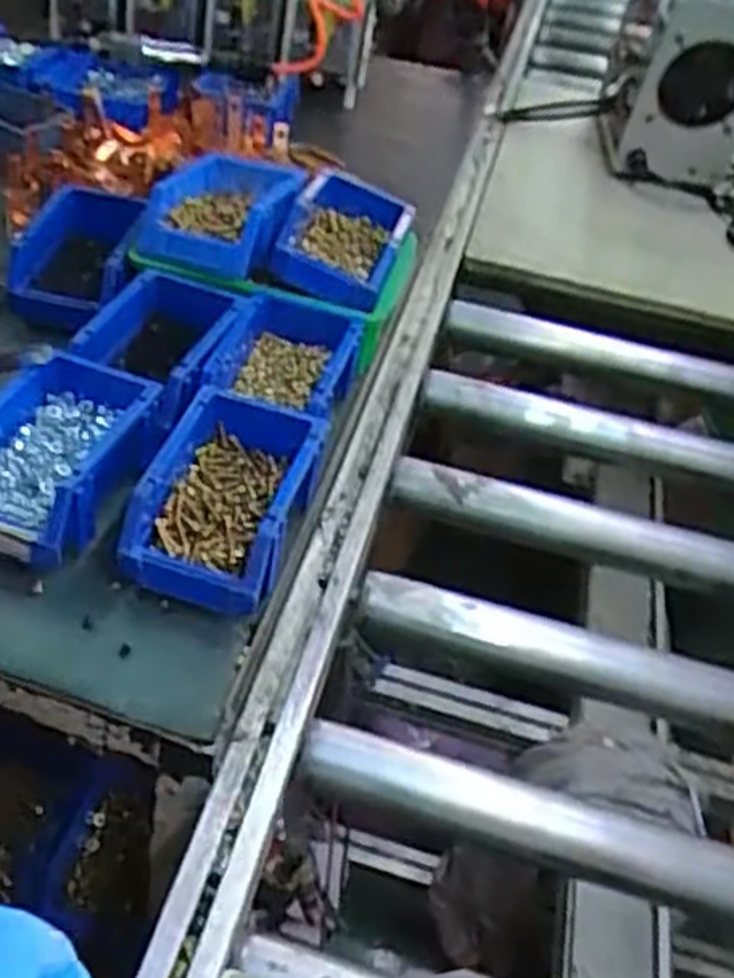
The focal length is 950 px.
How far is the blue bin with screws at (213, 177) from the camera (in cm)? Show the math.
Edges: (150, 192), (280, 231)
Actual size ≈ 12.7 cm
Apparent size = sqrt((280 - 150)^2 + (231 - 192)^2) = 136 px
Depth = focal length * actual size / apparent size = 950 * 12.7 / 136 = 88.7 cm
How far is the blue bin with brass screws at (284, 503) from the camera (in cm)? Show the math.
Edges: (257, 402), (177, 601)
Actual size ≈ 15.8 cm
Apparent size = sqrt((257 - 177)^2 + (601 - 402)^2) = 214 px
Depth = focal length * actual size / apparent size = 950 * 15.8 / 214 = 70.1 cm
